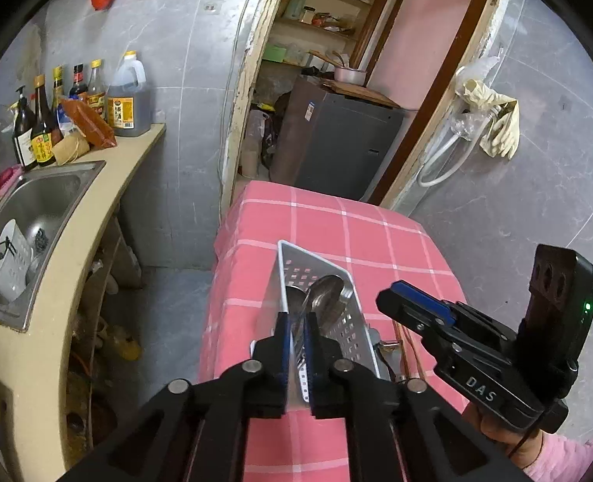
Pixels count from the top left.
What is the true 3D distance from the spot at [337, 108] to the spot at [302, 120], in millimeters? 238 mm
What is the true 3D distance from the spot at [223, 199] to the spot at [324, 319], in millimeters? 766 mm
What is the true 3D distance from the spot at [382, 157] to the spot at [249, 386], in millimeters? 1420 mm
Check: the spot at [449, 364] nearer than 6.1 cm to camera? nope
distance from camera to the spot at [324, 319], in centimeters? 20.0 cm
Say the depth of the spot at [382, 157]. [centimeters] 127.4 cm
